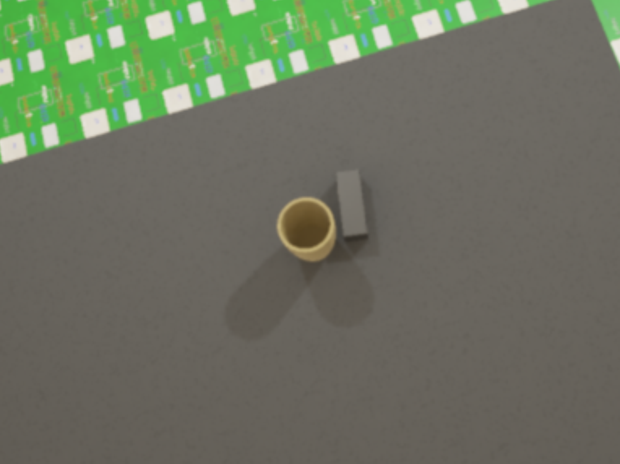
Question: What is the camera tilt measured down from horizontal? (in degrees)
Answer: 73

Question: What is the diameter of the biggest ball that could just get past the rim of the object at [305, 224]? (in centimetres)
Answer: 5.4

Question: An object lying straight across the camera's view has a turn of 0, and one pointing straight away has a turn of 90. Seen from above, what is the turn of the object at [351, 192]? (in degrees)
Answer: 84

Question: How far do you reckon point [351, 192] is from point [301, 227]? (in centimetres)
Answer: 7.1

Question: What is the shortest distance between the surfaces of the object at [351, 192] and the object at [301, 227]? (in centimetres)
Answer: 0.9

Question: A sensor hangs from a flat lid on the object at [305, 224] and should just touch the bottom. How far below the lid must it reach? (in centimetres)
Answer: 7.5

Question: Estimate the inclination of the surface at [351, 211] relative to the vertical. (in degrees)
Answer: 90

